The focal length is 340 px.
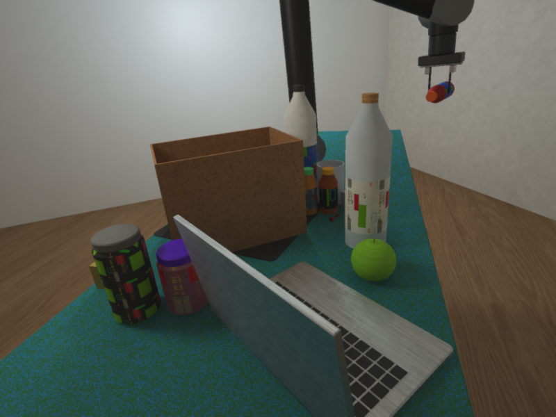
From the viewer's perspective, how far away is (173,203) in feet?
2.15

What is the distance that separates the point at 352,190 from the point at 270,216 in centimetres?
18.8

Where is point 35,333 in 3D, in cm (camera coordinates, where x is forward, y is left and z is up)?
(55.6, 39.8, -20.6)

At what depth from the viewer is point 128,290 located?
529 mm

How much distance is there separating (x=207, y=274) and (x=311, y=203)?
17.90 inches

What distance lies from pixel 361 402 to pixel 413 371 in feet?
0.28

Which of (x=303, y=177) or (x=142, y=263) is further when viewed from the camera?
(x=303, y=177)

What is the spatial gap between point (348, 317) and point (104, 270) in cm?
37.8

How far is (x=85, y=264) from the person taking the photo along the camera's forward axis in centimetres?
243.2

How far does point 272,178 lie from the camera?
716 millimetres

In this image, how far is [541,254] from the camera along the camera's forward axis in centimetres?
213.6

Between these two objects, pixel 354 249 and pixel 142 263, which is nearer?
pixel 142 263

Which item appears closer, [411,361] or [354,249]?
[411,361]

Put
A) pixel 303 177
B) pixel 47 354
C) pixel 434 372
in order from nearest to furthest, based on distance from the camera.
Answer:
pixel 434 372 < pixel 47 354 < pixel 303 177

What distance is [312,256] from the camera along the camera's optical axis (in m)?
0.71

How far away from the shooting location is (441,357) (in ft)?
1.45

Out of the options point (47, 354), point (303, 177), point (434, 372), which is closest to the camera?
point (434, 372)

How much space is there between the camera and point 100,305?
2.005 ft

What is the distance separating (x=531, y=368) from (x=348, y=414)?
155.1cm

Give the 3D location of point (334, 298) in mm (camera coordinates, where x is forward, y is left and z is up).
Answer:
(563, -94, -150)

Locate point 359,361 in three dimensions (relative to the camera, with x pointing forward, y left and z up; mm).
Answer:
(445, -107, -200)

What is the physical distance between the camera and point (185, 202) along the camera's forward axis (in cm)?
66.5

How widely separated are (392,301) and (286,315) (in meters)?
0.32
